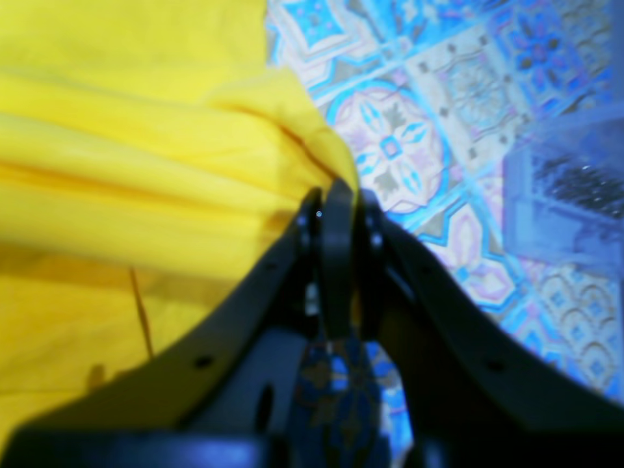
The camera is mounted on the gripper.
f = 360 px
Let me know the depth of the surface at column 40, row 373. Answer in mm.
133
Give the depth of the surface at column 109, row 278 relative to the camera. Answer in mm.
138
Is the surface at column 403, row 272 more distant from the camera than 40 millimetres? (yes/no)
Yes
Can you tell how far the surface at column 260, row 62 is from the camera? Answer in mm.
198
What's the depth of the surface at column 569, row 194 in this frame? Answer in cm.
24
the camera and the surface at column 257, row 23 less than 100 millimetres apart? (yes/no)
No
